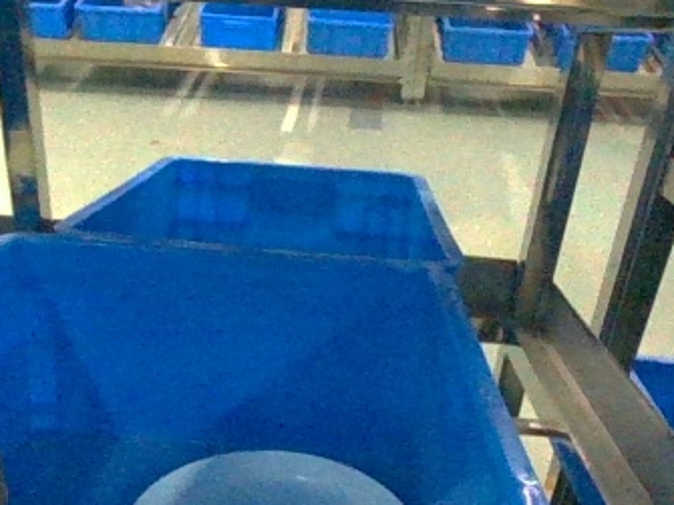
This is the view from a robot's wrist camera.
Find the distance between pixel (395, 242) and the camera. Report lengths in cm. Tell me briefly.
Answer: It's roughly 107.0 cm from the lens.
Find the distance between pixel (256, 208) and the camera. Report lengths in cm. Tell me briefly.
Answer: It's roughly 105.9 cm from the lens.
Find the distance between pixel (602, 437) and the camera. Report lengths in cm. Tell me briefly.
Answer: It's roughly 77.8 cm from the lens.
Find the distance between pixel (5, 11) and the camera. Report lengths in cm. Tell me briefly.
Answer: It's roughly 92.4 cm from the lens.
